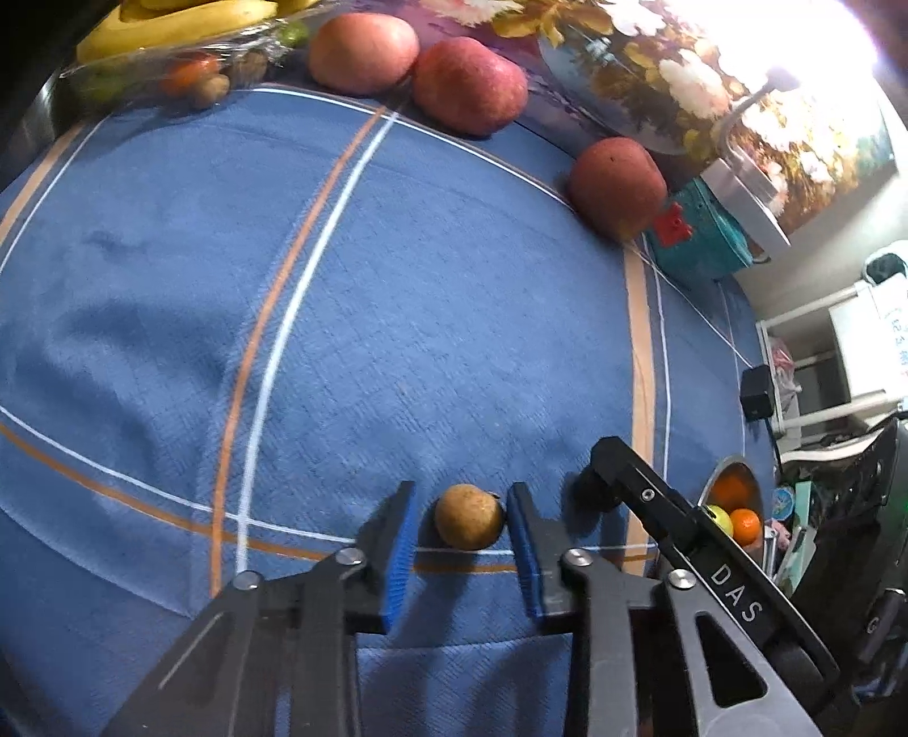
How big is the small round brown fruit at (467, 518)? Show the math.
Real size ≈ 2.6 cm
Edges: (436, 503), (500, 534)
Apparent size = √((500 - 436)² + (534 - 503)²) = 71 px
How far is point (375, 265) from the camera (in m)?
0.14
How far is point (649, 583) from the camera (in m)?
0.07
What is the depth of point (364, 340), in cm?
13.3
